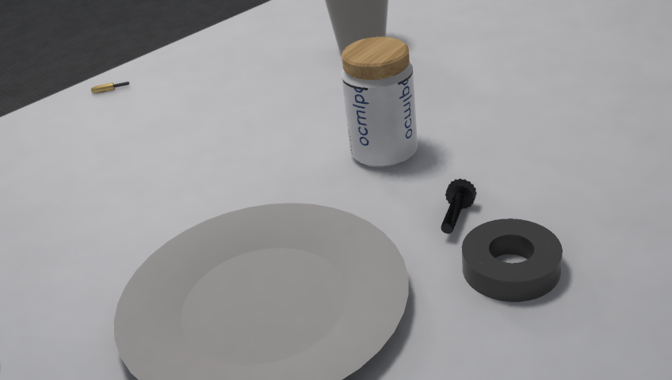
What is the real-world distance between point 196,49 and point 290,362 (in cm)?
56.6

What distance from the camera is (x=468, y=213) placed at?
23.92 inches

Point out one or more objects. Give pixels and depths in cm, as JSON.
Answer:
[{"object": "plate", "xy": [263, 298], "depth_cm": 54.7}, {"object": "plug", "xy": [107, 87], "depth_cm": 87.2}]

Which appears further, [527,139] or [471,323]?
[527,139]

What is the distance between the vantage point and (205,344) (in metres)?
0.514

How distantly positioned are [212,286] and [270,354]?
0.289 ft

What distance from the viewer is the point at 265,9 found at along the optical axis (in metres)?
1.039

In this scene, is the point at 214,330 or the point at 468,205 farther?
the point at 468,205

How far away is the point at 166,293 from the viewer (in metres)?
0.555

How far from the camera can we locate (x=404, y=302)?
51.0cm

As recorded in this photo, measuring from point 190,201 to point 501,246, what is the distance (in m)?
0.279

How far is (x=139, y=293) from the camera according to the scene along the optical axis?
55.3cm

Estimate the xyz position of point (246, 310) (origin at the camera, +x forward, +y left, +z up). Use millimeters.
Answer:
(538, 65, -87)

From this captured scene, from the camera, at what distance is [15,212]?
27.02 inches

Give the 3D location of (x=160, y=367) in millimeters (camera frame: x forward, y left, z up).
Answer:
(490, 115, -117)

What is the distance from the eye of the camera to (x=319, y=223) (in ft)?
1.967

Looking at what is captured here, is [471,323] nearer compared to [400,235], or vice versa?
[471,323]

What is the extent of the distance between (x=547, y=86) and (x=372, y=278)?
13.42 inches
